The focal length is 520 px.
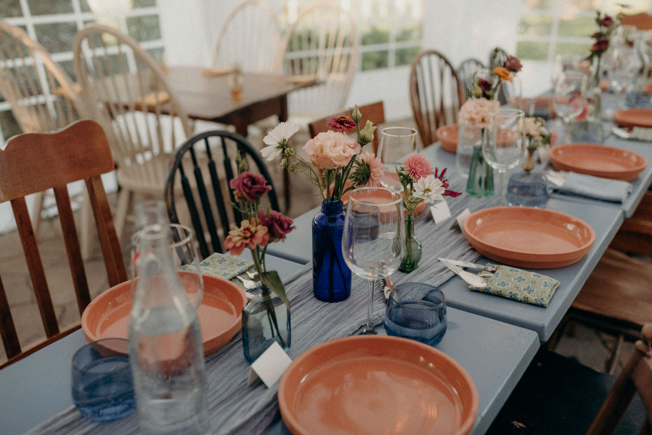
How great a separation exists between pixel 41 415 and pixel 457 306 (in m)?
0.69

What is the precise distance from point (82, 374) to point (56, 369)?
0.59 ft

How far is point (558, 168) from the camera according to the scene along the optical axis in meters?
1.64

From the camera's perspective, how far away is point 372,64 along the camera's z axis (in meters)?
4.93

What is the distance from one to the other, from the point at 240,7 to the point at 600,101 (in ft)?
7.44

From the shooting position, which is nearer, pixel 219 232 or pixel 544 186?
pixel 544 186

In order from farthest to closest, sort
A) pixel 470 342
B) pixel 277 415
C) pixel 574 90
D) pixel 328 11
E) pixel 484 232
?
pixel 328 11, pixel 574 90, pixel 484 232, pixel 470 342, pixel 277 415

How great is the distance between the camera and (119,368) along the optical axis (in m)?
0.70

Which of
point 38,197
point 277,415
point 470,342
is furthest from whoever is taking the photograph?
point 38,197

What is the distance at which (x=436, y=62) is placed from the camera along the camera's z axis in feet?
18.1

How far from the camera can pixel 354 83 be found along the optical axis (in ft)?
15.8

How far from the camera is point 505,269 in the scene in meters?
1.05

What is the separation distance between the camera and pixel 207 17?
376 cm

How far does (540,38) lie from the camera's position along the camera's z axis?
17.7ft

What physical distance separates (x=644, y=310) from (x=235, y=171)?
151 centimetres

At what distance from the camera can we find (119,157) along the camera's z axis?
7.19 feet

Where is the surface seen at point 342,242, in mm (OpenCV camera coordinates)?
(24, 37, 777)

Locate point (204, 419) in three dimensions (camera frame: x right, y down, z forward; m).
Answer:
(-0.15, 0.24, 0.63)

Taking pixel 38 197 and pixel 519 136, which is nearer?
pixel 519 136

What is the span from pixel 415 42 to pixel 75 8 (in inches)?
126

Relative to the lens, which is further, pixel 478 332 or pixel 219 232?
pixel 219 232

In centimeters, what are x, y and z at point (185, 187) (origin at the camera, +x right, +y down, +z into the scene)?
(-38, -8, 139)

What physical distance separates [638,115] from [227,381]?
2142 millimetres
